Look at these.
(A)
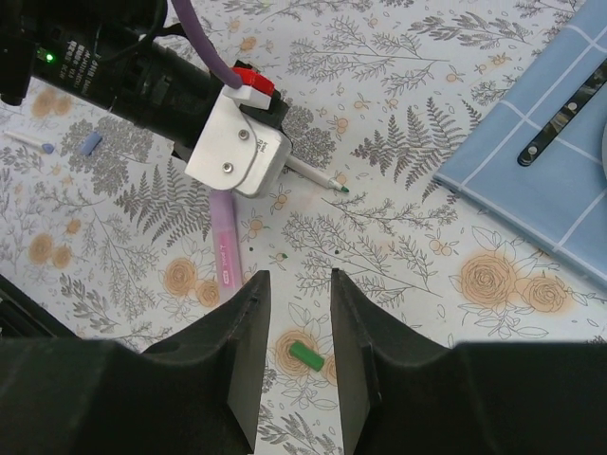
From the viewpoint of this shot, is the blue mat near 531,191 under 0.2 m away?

no

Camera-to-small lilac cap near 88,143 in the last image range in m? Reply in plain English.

That's 0.469 m.

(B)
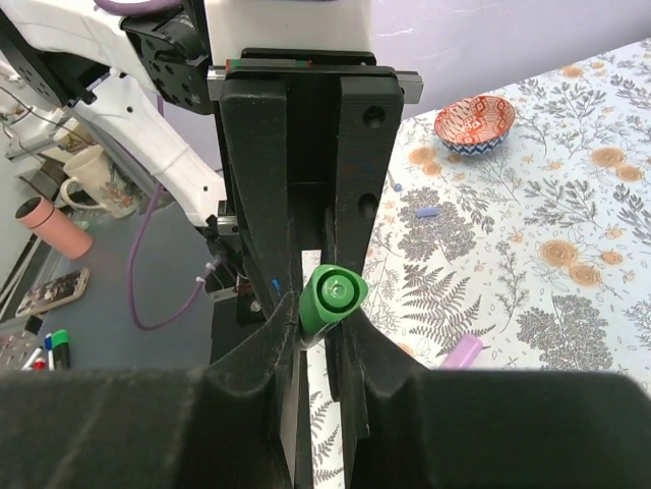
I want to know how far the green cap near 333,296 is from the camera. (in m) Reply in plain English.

I'd estimate 0.094 m.

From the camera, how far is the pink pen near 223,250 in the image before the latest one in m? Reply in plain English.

0.354 m from the camera.

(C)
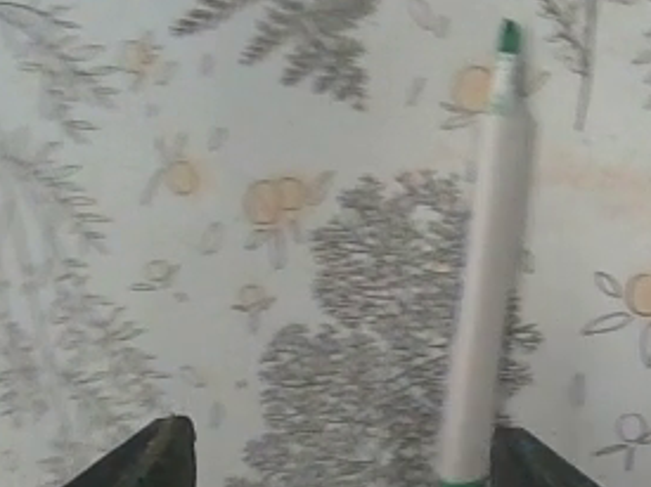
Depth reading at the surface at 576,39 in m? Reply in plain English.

0.206 m from the camera.

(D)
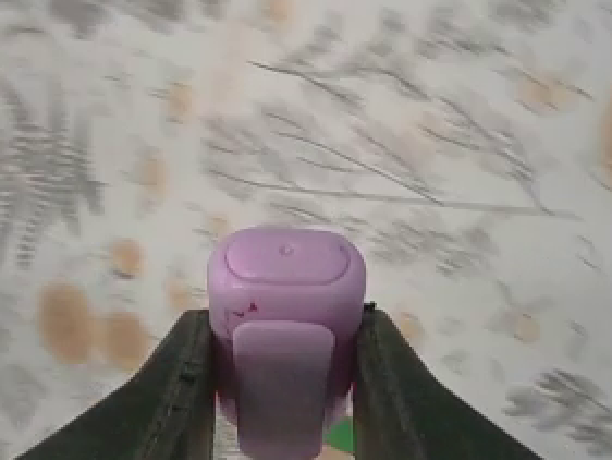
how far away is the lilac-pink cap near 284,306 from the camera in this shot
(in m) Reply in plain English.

The lilac-pink cap near 284,306 sits about 0.124 m away.

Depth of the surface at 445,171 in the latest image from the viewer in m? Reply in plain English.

Its depth is about 0.293 m.

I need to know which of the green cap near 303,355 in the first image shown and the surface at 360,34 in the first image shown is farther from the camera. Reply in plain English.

I think the surface at 360,34 in the first image shown.

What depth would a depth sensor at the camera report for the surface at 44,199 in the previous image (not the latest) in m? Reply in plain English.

The camera is 0.263 m from the surface at 44,199 in the previous image (not the latest).

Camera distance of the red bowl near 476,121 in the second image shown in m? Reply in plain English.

Its depth is about 0.651 m.

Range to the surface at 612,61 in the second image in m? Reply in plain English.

Maybe 0.670 m.

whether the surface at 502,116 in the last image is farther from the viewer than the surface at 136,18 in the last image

no

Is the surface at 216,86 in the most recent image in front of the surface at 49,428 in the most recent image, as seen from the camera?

yes

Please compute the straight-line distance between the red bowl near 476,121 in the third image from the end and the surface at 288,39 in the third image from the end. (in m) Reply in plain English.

approx 0.591 m

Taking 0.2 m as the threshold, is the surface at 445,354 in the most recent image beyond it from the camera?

yes

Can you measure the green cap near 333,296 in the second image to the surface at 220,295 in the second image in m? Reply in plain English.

Roughly 0.568 m.

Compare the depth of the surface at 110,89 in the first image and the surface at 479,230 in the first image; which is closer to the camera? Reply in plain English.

Closer: the surface at 110,89 in the first image

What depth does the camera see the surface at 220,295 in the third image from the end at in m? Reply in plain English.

0.633 m, roughly.

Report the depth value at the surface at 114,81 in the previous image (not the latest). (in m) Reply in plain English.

Depth: 0.250 m.

